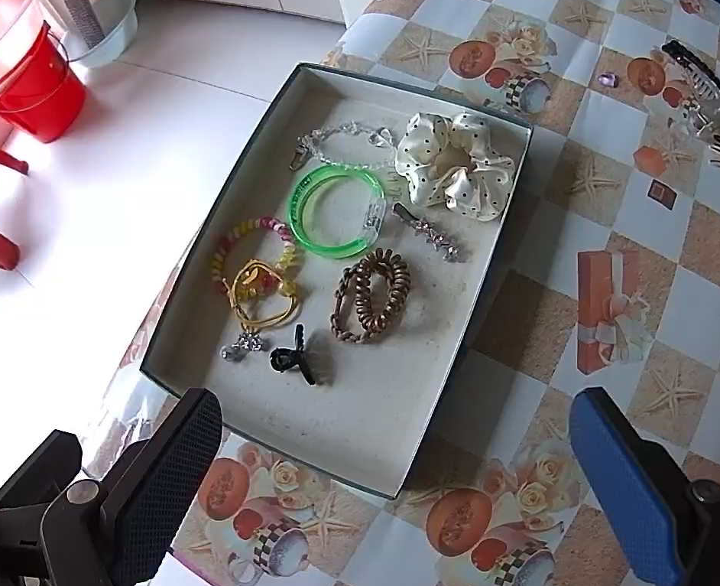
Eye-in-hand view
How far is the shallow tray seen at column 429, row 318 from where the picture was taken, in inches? 13 inches
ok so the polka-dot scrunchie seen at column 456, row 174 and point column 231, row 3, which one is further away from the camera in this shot point column 231, row 3
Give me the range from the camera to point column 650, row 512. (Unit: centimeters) 7 centimeters
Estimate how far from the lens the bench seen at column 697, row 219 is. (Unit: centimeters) 32 centimeters
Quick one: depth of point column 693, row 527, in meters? 0.06 meters
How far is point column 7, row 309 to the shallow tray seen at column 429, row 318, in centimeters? 137 centimeters
